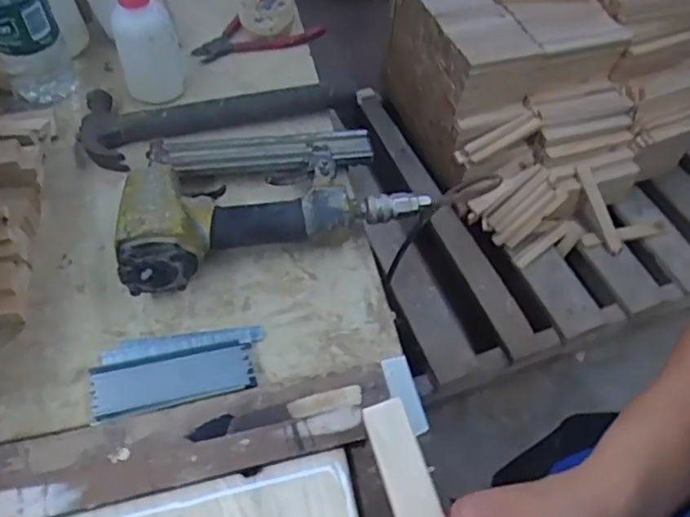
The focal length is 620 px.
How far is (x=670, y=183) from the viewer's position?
4.566 ft

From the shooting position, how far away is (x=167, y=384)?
46.4 centimetres

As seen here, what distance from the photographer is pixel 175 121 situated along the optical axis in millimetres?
598

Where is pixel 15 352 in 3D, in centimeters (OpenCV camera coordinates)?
(-26.2, 7.5, 48.9)

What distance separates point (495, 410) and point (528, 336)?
0.156 m

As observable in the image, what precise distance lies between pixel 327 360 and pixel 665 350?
0.976 metres

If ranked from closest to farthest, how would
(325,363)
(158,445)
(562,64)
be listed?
(158,445), (325,363), (562,64)

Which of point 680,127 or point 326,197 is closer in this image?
point 326,197

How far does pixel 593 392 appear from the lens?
3.891 feet

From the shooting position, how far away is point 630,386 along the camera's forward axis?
1.186m

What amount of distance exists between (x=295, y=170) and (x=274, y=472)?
0.920 ft

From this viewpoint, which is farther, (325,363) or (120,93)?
(120,93)

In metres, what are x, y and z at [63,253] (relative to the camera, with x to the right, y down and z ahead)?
(-0.250, -0.005, 0.548)

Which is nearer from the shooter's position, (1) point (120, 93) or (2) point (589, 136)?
(1) point (120, 93)

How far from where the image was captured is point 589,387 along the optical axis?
1192 mm

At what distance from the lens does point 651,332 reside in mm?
1232

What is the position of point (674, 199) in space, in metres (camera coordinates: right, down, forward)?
(0.740, -0.133, 1.388)

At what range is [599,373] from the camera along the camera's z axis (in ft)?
3.947

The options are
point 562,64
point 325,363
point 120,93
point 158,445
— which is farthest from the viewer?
point 562,64

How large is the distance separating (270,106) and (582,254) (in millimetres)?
878

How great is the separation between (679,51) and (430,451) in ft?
3.177

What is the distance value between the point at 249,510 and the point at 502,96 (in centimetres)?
101.8

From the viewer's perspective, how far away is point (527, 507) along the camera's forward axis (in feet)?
1.145
